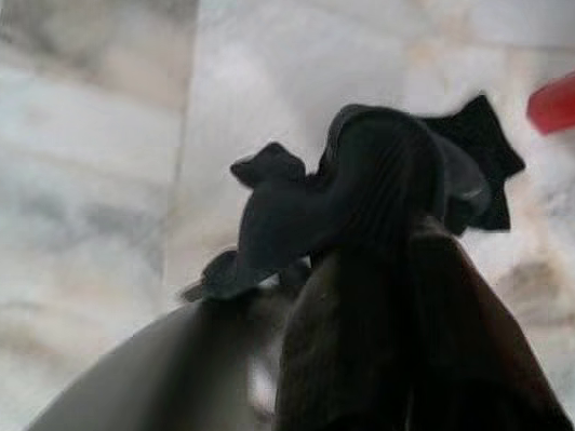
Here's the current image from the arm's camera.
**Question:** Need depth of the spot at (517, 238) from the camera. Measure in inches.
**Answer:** 24.5

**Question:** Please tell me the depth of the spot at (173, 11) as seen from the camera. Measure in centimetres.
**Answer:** 66.5

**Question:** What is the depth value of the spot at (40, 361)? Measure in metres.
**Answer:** 0.656

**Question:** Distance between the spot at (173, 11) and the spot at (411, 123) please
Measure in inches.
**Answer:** 25.6

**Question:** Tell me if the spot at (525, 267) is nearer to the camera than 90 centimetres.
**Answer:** yes

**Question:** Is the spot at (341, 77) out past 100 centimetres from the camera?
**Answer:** no

